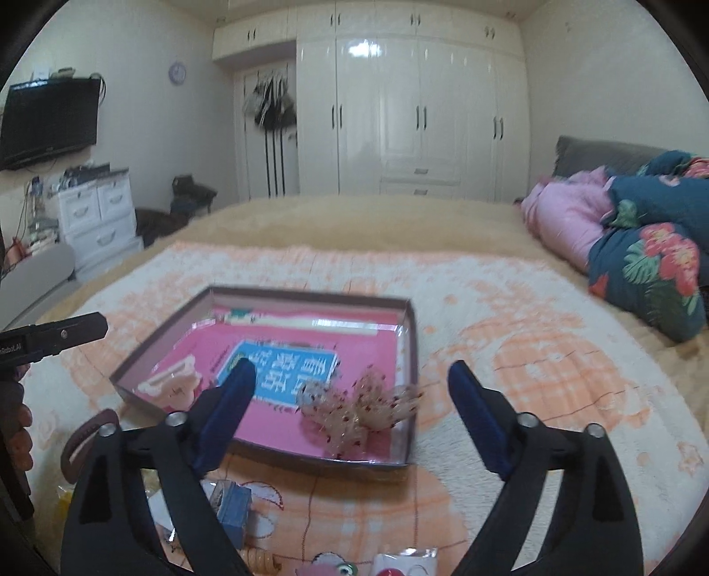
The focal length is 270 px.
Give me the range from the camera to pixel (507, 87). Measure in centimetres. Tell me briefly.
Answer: In camera coordinates, pixel (507, 87) has a depth of 181.7 cm.
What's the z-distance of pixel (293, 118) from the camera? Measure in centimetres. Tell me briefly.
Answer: Seen from the camera, pixel (293, 118) lies at a depth of 261.1 cm.
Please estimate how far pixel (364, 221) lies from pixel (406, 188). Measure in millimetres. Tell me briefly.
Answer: Measured in 3D, the distance from pixel (364, 221) to pixel (406, 188) is 1800 mm.
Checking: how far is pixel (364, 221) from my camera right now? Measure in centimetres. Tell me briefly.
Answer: In this image, the depth of pixel (364, 221) is roughly 90.8 cm.
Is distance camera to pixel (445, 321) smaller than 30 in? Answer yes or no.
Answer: Yes.
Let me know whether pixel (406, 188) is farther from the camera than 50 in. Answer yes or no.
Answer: Yes.
